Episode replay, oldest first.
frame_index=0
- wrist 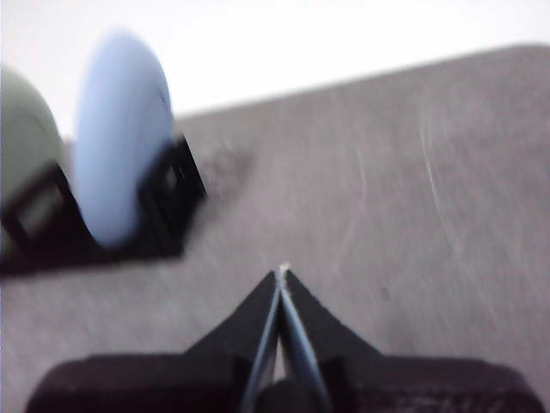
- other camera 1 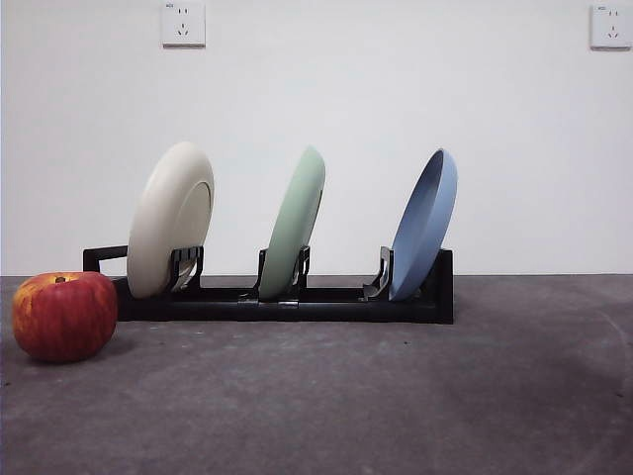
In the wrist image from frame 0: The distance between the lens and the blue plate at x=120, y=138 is 31.6 cm.
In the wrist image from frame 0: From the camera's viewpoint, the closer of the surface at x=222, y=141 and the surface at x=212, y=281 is the surface at x=212, y=281.
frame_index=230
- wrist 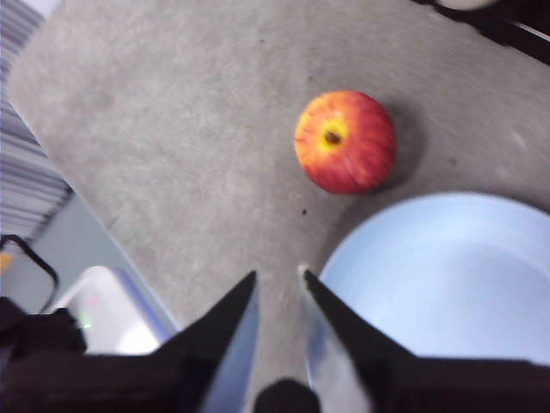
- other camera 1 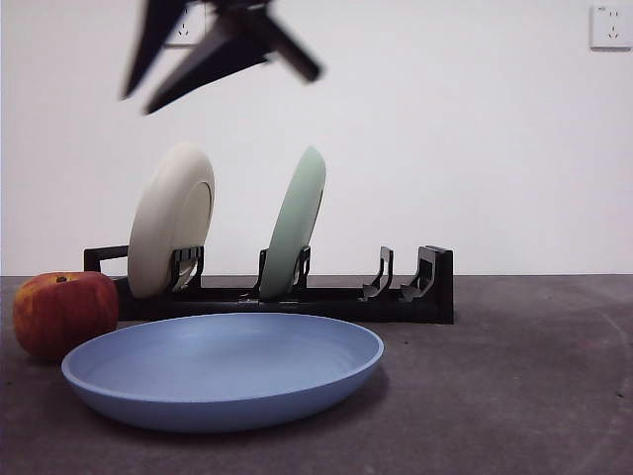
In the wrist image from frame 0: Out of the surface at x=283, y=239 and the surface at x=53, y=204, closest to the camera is the surface at x=283, y=239.
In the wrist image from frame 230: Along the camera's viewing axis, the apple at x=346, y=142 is 25.9 cm out.
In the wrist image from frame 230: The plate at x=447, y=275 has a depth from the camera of 27.2 cm.
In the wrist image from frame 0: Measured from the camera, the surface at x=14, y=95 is 38.2 cm away.
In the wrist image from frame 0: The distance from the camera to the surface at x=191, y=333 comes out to 30.5 cm.
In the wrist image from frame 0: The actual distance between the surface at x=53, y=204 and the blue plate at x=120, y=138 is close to 20.1 cm.
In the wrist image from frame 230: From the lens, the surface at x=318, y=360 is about 10.1 cm away.
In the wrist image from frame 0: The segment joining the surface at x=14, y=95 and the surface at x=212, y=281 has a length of 26.9 cm.
